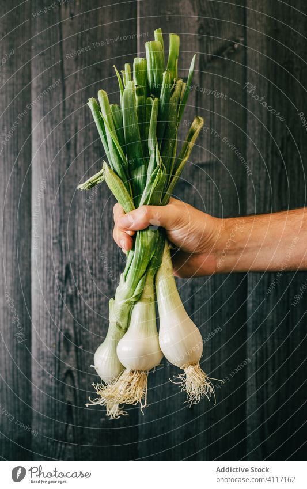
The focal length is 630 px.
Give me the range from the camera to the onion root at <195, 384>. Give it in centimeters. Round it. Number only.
65
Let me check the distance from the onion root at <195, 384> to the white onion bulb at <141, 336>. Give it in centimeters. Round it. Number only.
8
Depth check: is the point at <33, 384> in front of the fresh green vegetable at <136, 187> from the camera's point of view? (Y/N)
N
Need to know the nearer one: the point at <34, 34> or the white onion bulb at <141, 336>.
white onion bulb at <141, 336>
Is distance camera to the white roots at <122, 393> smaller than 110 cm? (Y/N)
Y
